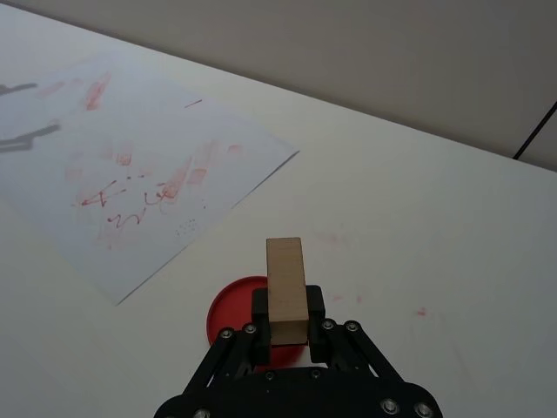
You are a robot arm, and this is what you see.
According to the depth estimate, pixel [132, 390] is 0.202 m from the camera.
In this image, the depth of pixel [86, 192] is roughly 0.294 m.
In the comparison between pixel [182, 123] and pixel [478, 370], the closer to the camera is pixel [478, 370].
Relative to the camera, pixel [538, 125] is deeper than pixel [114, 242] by 0.066 m.
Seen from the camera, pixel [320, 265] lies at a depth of 0.265 m.
